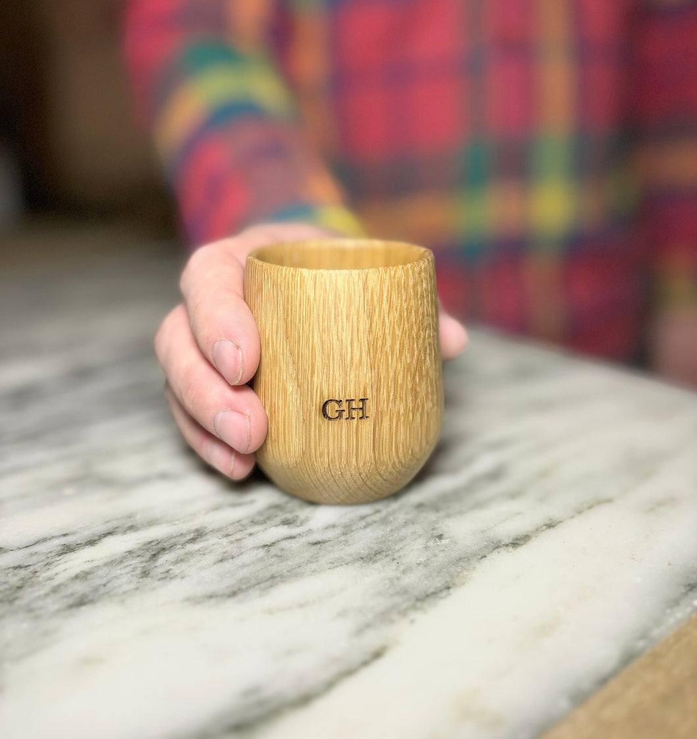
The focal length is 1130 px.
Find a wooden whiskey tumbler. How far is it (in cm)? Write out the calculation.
Position in the image: (346, 365)
Edge pixels: (340, 239), (353, 503)
Size in the image = √((353 - 340)² + (503 - 239)²) = 264 px
Actual size ≈ 9.8 cm
Distance = focal length × actual size / size in the image = 1130 × 9.8 / 264 = 41.9 cm
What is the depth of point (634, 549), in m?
0.42
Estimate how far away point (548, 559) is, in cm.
41.2
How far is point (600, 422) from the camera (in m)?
0.53
